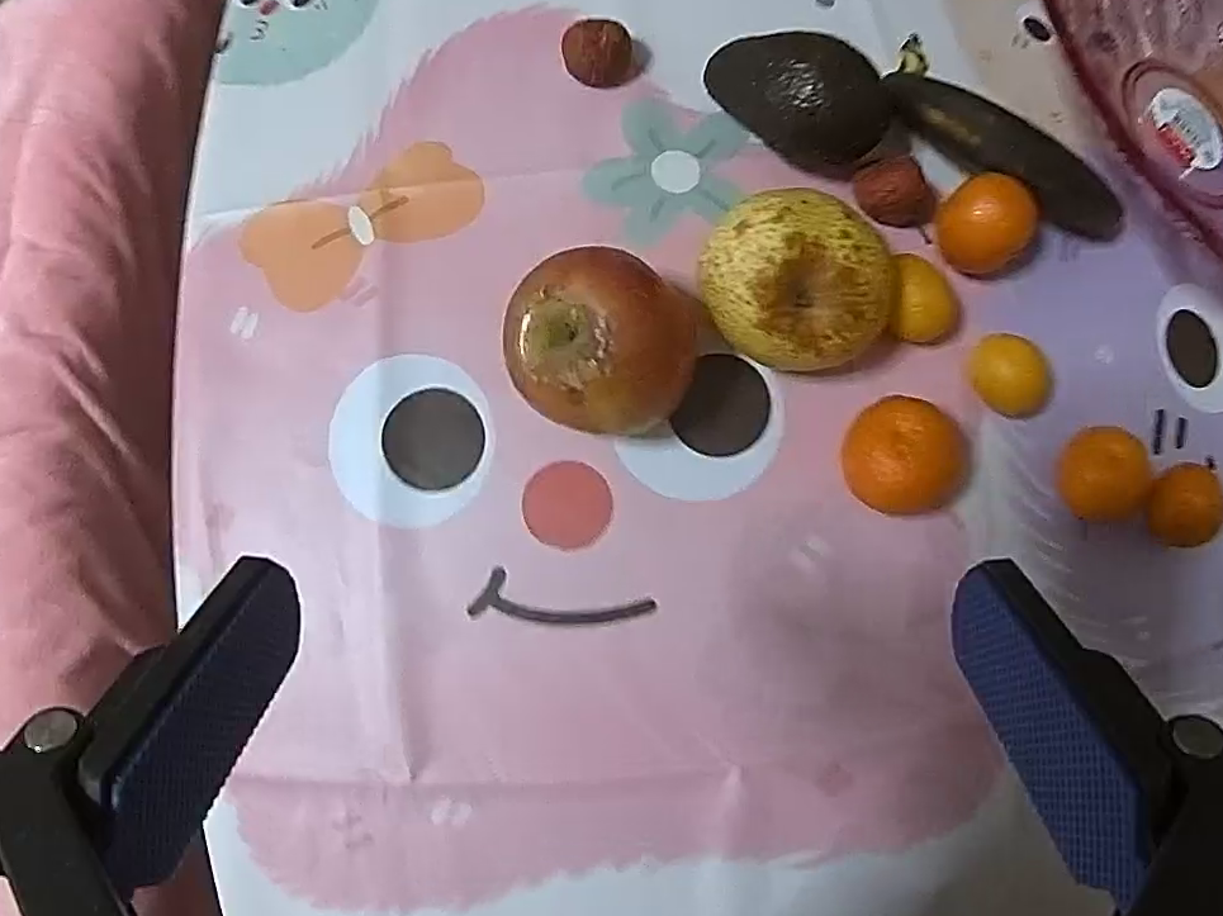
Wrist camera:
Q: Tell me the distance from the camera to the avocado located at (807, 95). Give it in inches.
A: Around 11.6 inches
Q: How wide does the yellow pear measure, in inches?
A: Around 2.6 inches
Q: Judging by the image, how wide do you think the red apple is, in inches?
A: Around 2.7 inches
